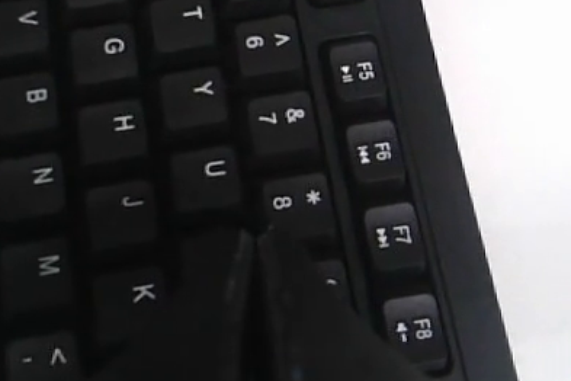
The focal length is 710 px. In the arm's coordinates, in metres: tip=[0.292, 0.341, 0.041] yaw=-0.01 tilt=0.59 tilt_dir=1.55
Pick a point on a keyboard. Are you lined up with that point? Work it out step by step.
Keyboard: pixel (116, 45)
Where the gripper would land: (247, 313)
Gap right in the picture ≈ -0.032 m
Gap up in the picture ≈ 0.060 m
Picture right, in the arm's axes = (cos(yaw), sin(yaw)) = (cos(-0.01), sin(-0.01)) = (1.000, -0.010)
Picture up, in the arm's axes = (-sin(yaw), cos(yaw)) = (0.010, 1.000)
Move = gap right × picture right + gap up × picture up = -0.032 × (1.000, -0.010) + 0.060 × (0.010, 1.000) = (-0.031, 0.060) m
New position = tip + move = (0.292, 0.341) + (-0.031, 0.060) = (0.261, 0.401) m
Distance to move = √((-0.031)² + 0.060²) = 0.068 m
Lined up (within 0.02 m)? 0.068 ≥ 0.02, so no
